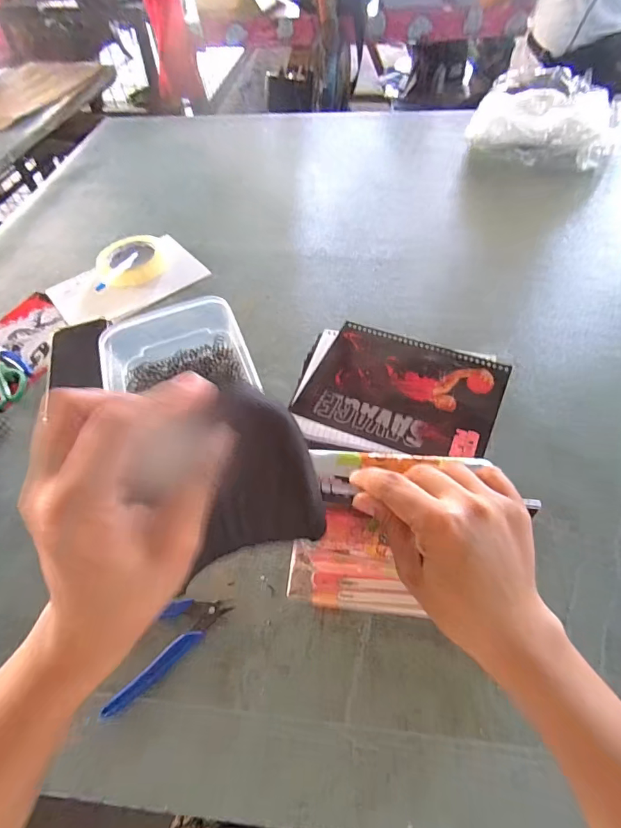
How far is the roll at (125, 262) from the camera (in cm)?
71.3
